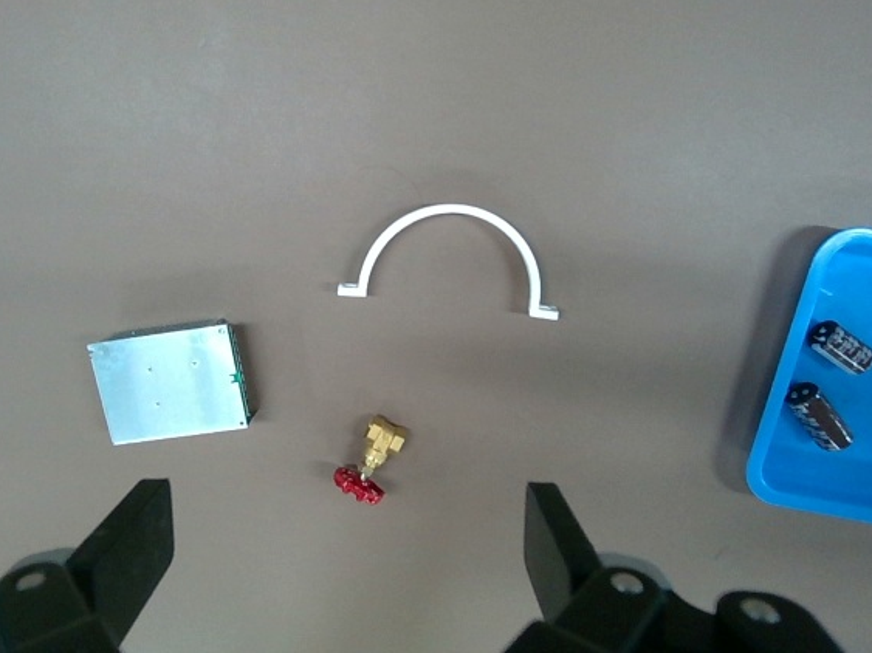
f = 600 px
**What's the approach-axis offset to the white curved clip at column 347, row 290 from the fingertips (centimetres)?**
~37.3 cm

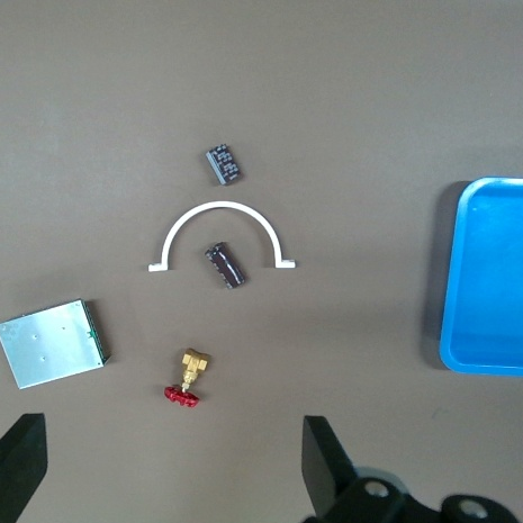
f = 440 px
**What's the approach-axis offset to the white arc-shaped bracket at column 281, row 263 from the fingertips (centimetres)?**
~42.6 cm

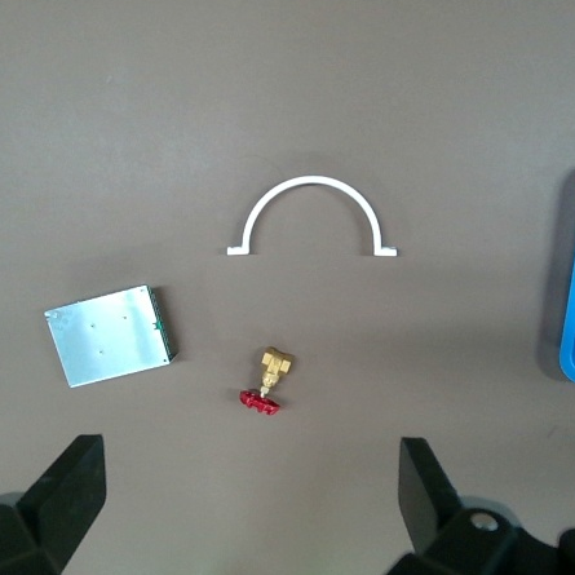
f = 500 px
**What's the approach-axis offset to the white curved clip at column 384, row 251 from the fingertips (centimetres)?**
~42.3 cm

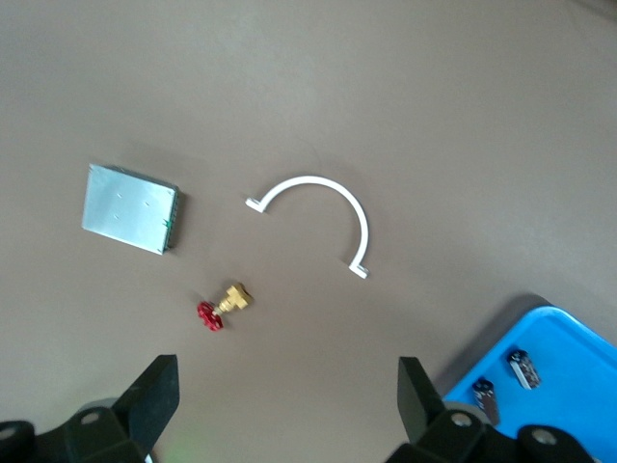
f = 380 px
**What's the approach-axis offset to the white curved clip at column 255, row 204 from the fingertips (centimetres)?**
~36.7 cm

